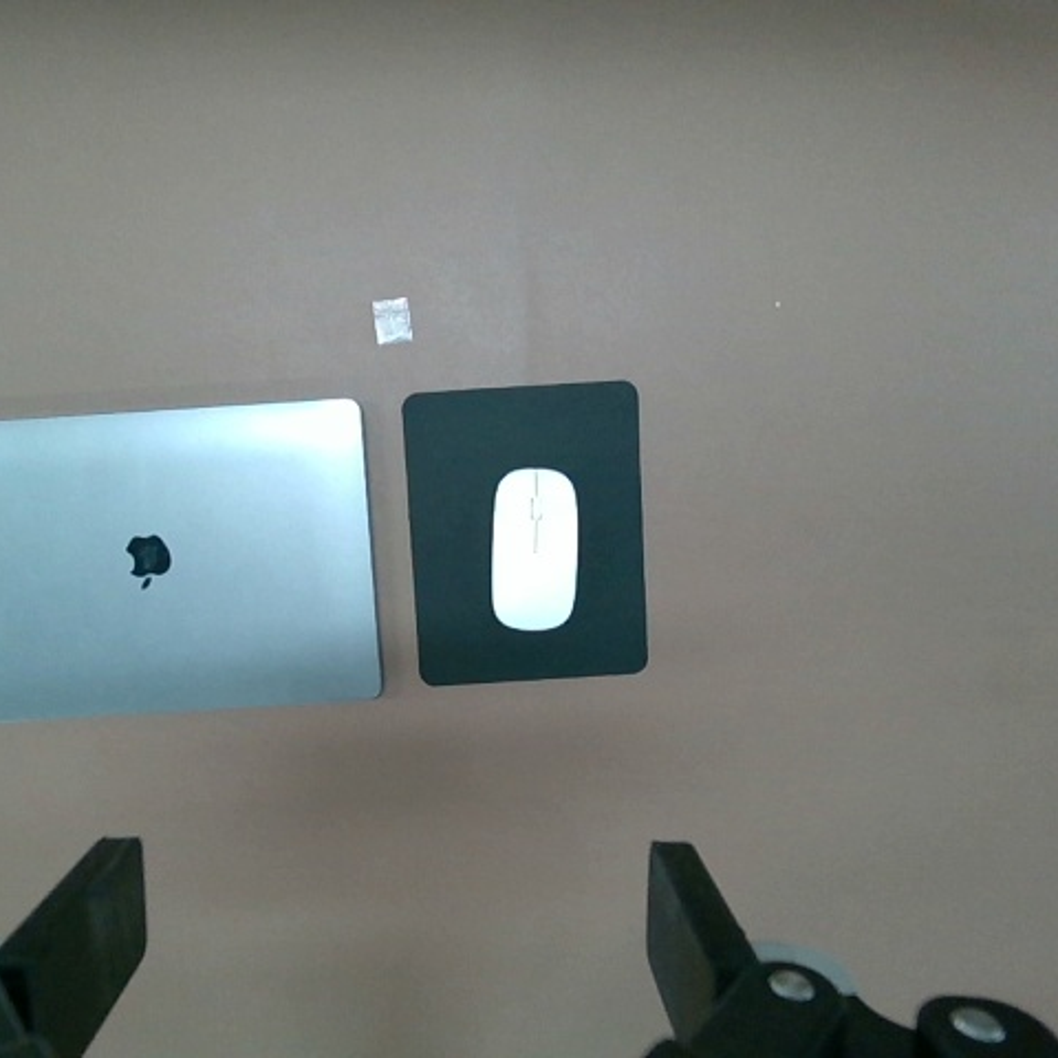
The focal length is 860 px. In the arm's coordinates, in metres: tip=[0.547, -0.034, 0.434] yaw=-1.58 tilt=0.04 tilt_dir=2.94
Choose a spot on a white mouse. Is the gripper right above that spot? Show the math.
White mouse: at (536, 501)
Spot straight below the gripper: (443, 546)
Error right in the picture ~ 0.067 m
Error up in the picture ~ 0.031 m
Picture right, in the arm's axes = (cos(yaw), sin(yaw)) = (cos(-1.58), sin(-1.58)) = (-0.009, -1.000)
Picture up, in the arm's axes = (-sin(yaw), cos(yaw)) = (1.000, -0.009)
Move = error right * picture right + error up * picture up = 0.067 * (-0.009, -1.000) + 0.031 * (1.000, -0.009) = (0.030, -0.067) m
Goal = tip + move = (0.547, -0.034) + (0.030, -0.067) = (0.577, -0.101) m
Length of the move = sqrt(0.030**2 + (-0.067)**2) = 0.073 m
Lined up (within 0.02 m)? 0.073 >= 0.02, so no
